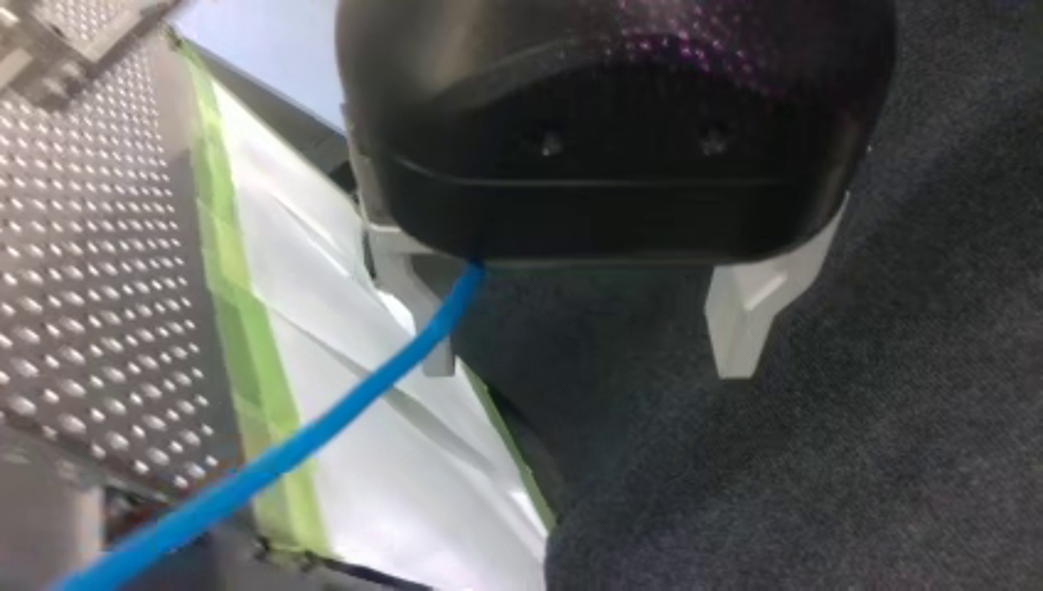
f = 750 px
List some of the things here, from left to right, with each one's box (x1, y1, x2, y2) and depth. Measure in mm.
1. perforated metal panel: [0, 0, 239, 495]; 341 mm
2. white plastic sheet: [214, 89, 546, 589]; 560 mm

